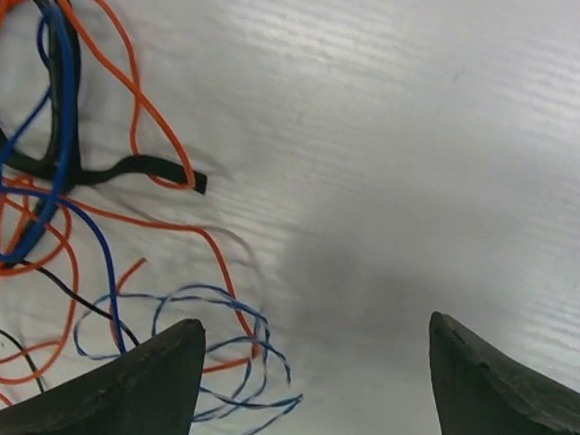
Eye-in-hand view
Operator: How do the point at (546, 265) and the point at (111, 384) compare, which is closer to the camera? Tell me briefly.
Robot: The nearer one is the point at (111, 384).
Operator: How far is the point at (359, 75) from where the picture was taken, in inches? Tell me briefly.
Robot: Around 6.5 inches.
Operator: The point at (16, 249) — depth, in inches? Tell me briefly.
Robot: Approximately 8.3 inches.
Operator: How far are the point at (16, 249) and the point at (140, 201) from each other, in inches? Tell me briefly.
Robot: About 2.3 inches.
